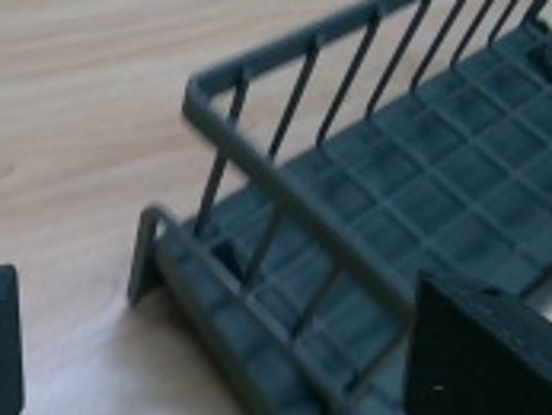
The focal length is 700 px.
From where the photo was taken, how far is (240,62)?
17.9cm

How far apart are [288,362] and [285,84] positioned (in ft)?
0.54

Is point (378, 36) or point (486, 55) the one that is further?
point (378, 36)

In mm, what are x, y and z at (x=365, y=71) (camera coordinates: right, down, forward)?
(42, -66, 363)

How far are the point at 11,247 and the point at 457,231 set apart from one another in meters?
0.16

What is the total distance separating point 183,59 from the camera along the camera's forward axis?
332 millimetres

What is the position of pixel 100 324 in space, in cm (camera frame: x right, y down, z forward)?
(-6.1, 4.0, 23.4)

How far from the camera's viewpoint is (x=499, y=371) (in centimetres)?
8.4

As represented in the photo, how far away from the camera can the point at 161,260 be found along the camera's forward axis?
224 mm

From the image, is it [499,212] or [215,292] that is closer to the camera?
[215,292]

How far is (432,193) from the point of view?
279mm

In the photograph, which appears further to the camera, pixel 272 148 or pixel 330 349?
pixel 272 148

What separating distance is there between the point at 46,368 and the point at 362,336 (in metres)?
0.10

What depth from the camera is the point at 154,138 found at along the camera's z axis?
0.969 ft

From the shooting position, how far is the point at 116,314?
23.8 cm

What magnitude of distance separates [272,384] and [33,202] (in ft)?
0.38

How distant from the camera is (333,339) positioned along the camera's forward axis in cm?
22.6

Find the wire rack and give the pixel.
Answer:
(467, 164)
